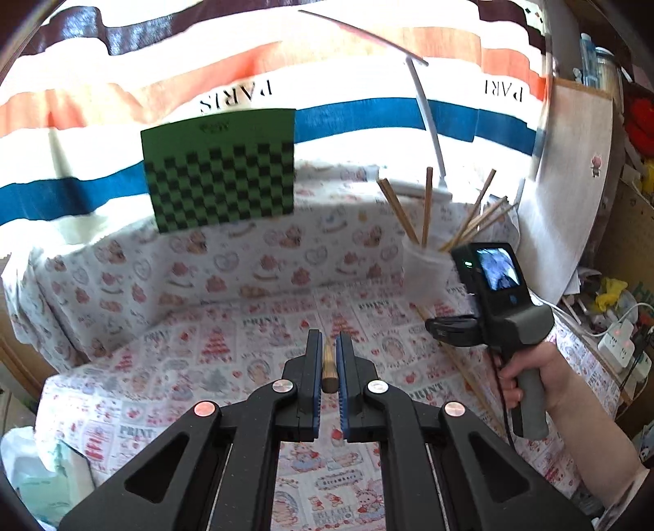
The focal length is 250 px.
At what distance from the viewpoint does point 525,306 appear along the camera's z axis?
0.195 meters

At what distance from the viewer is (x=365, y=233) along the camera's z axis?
15.12 inches

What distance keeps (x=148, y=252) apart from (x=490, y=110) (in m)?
0.631

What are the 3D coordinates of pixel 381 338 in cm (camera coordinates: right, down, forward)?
(7.8, 9.1, 33.1)

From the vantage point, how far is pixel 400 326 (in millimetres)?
351

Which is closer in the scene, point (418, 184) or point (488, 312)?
point (488, 312)

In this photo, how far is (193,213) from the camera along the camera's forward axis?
26.0 cm

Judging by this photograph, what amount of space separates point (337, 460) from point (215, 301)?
0.285m

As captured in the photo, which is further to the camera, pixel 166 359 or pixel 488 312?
pixel 166 359

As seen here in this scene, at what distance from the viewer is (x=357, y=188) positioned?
15.71 inches

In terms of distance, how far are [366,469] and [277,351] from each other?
0.181 m

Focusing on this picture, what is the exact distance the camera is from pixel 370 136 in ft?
1.324

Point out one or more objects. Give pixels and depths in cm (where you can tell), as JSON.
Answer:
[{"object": "green checkered board", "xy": [221, 172], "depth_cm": 24.3}, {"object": "white power strip", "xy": [621, 347]}]

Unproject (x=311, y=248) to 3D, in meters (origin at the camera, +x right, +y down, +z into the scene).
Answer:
(-0.021, -0.036, 0.368)

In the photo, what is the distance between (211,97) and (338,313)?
0.398m

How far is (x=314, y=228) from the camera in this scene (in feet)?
1.154

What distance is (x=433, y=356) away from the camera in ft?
0.995

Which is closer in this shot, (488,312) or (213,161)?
(488,312)
